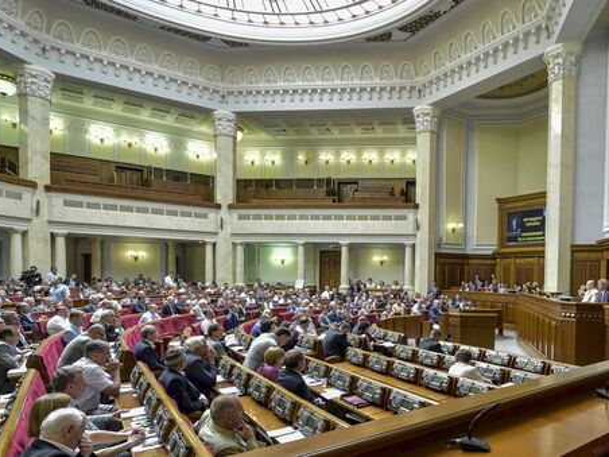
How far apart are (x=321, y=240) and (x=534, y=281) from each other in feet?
25.7

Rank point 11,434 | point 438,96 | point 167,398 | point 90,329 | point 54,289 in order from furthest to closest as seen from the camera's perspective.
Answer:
point 438,96 > point 54,289 > point 90,329 > point 167,398 > point 11,434

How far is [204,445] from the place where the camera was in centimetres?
241

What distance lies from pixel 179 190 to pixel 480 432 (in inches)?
801

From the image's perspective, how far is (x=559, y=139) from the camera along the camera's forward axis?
39.3ft

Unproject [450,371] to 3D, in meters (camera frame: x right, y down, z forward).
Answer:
(1.51, 1.47, 4.72)

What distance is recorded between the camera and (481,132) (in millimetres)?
18902

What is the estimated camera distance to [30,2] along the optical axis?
14.0 metres

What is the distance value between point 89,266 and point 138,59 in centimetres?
854

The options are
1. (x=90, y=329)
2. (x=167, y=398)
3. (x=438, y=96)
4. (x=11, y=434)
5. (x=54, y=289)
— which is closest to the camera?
(x=11, y=434)

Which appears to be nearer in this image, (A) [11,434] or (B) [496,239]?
(A) [11,434]

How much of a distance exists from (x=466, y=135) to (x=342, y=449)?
19310mm

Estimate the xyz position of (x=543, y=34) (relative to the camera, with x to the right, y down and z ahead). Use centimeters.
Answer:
(657, -533, 1259)

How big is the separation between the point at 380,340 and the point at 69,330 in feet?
15.6

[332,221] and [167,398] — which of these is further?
[332,221]

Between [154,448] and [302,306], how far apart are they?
8.12 m

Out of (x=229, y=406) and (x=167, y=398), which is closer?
(x=229, y=406)

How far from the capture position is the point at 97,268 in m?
18.8

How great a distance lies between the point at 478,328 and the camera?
31.5ft

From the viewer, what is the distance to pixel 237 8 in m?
17.4

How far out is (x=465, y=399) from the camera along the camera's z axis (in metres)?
1.98

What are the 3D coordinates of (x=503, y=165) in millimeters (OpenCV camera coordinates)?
(8119, -2590, 18720)

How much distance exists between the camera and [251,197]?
2194 centimetres
